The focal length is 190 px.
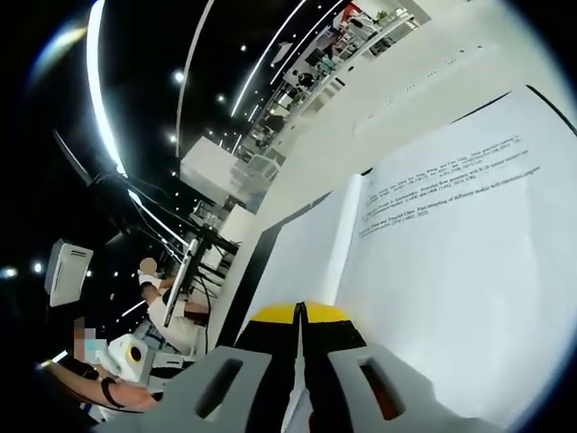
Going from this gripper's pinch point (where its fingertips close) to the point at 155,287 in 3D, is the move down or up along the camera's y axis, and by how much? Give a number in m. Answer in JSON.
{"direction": "down", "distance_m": 0.559}

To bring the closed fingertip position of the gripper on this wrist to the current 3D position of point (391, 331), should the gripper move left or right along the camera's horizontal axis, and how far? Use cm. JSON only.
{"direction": "right", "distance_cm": 4.3}

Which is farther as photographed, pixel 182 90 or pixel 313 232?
pixel 182 90

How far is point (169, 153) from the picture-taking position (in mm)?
3433

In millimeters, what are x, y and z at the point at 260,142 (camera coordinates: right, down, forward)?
(-941, -2061, 4719)

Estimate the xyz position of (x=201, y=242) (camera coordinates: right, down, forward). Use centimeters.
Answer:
(-27.4, 6.3, 50.6)

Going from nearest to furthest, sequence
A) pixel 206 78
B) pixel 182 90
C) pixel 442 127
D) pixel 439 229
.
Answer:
1. pixel 439 229
2. pixel 442 127
3. pixel 182 90
4. pixel 206 78

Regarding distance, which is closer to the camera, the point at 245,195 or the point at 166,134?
the point at 166,134

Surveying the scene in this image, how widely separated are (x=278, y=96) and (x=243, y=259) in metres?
5.332

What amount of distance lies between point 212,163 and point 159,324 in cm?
384.1

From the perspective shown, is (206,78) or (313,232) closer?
(313,232)

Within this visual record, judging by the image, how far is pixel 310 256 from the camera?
189mm

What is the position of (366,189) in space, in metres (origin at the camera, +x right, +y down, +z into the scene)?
(0.062, -0.027, 0.157)

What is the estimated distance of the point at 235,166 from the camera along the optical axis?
3.631 meters

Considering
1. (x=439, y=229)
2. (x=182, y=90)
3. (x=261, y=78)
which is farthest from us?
(x=261, y=78)

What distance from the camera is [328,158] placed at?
1.057 feet

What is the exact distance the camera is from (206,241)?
54.0 centimetres

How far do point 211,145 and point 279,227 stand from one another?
489.1cm

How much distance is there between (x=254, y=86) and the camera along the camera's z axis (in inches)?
166.66

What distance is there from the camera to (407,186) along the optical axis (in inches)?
4.46

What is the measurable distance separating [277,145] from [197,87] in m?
2.341

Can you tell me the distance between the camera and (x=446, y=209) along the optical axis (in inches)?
3.13

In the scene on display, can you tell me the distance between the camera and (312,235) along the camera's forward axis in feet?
0.692

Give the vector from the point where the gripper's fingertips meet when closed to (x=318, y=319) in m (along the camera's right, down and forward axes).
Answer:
(0.007, -0.013, -0.041)

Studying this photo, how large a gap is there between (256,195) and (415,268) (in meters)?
4.215

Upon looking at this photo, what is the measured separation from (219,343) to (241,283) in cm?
13.1

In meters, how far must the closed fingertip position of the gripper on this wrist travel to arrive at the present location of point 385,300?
0.062
